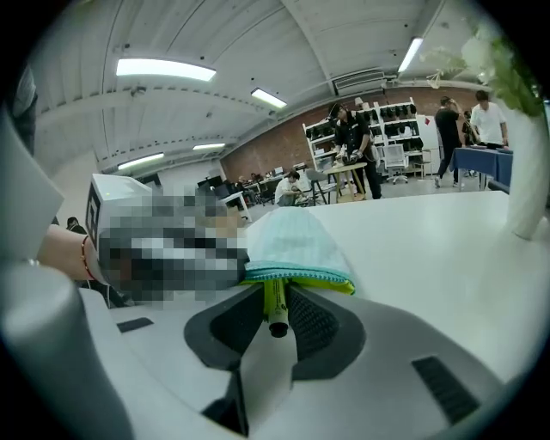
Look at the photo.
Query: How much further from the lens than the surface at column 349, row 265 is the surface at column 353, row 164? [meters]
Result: 1.41 m
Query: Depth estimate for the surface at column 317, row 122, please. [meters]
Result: 3.32 m
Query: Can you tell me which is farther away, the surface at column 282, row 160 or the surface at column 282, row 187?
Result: the surface at column 282, row 160
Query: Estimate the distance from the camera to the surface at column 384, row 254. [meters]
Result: 0.15 m
